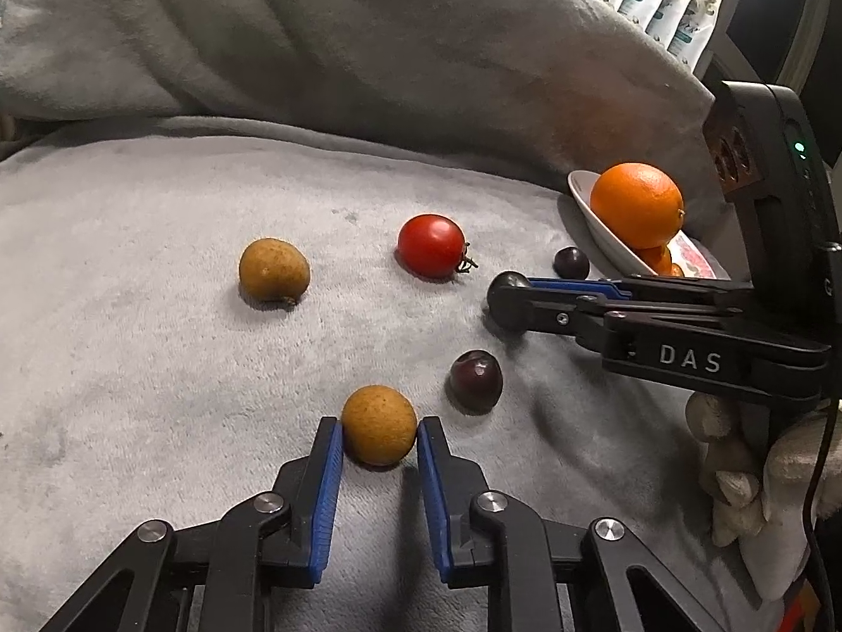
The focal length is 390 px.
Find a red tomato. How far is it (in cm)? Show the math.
Location: (430, 246)
Edges: (398, 263), (464, 234)
Size in pixels = sqrt((464 - 398)^2 + (263 - 234)^2) = 72 px
Actual size: about 3.6 cm
Distance from the camera = focal length * actual size / size in pixels = 390 * 3.6 / 72 = 19.5 cm
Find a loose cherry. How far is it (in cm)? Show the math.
Location: (475, 380)
Edges: (475, 349), (475, 415)
Size in pixels = 415 - 349 = 66 px
Actual size: about 2.6 cm
Distance from the camera = focal length * actual size / size in pixels = 390 * 2.6 / 66 = 15.4 cm
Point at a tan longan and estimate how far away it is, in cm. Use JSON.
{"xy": [379, 426], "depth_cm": 11.6}
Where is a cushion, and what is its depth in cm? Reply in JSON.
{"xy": [103, 301], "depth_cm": 13.4}
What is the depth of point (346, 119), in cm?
26.3
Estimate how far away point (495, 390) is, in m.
0.145
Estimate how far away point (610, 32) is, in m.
0.206
